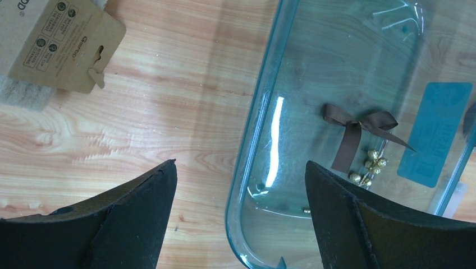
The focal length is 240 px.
- Looking through the camera, which side of the cardboard tag at pixel (x=62, y=36) does the brown ribbon bow at pixel (x=377, y=123) sit on, left or right?
= right
- In the camera image, which way should you not move to go from the cardboard tag at pixel (x=62, y=36) toward the gold glitter ball at pixel (x=372, y=152), right or left?
= left
- If you stood opposite the camera facing the lens, which side is the gold glitter ball at pixel (x=372, y=152) on, right or left?
= left
- Someone ordered these by distance from the lens, farthest first: the gold glitter ball at pixel (x=372, y=152), then the cardboard tag at pixel (x=62, y=36). Is that wrong or correct?
= correct
- Would at least one of these be false in the camera view: 'the brown ribbon bow at pixel (x=377, y=123) is left of the gripper', 'the gripper is right of the brown ribbon bow at pixel (x=377, y=123)'?
= yes
